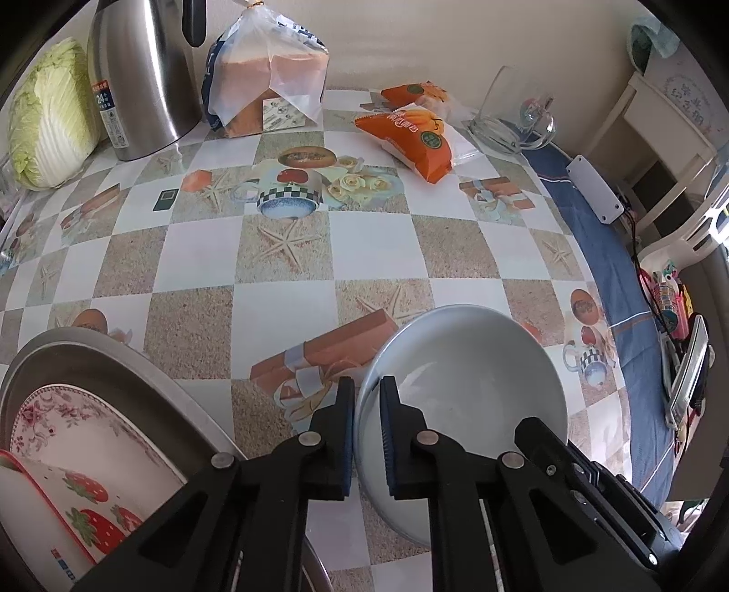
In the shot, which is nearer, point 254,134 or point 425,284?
point 425,284

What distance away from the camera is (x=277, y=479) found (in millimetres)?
60

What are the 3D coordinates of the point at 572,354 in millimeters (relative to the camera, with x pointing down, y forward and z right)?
(36, 192, 182)

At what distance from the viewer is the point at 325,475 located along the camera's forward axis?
67 mm

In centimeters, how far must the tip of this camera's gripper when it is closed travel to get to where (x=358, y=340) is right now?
4.1

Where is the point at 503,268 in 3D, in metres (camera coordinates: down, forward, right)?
(-0.037, 0.212, 0.117)

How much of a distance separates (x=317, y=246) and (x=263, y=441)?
131 mm

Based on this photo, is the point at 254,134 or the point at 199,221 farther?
the point at 254,134

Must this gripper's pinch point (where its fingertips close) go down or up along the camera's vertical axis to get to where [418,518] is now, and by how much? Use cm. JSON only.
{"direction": "down", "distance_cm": 4.9}

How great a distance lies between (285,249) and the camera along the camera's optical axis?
0.184 metres

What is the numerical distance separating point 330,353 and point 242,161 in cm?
19.4

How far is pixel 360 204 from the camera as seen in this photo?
211mm

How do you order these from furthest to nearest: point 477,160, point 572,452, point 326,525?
point 477,160 > point 326,525 > point 572,452

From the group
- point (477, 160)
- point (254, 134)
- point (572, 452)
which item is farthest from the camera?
point (477, 160)

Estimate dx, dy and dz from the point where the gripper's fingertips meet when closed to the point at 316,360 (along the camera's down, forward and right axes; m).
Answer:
(-0.007, 0.028, -0.027)

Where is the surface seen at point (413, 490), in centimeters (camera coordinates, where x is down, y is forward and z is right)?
(4.9, 6.4, 1.4)

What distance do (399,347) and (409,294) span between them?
0.061 m

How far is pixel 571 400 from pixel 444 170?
0.232 metres

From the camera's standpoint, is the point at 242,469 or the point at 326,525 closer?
the point at 242,469

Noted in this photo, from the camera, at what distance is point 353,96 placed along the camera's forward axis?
0.968 feet

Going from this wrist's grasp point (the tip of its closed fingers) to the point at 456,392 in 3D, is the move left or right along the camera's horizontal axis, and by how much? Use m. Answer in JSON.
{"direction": "right", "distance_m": 0.053}

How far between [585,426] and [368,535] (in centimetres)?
19.4

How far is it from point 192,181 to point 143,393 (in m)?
0.202

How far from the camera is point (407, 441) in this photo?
79 millimetres

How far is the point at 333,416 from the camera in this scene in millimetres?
92

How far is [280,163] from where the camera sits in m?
0.217

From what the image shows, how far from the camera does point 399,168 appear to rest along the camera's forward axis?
0.782 feet
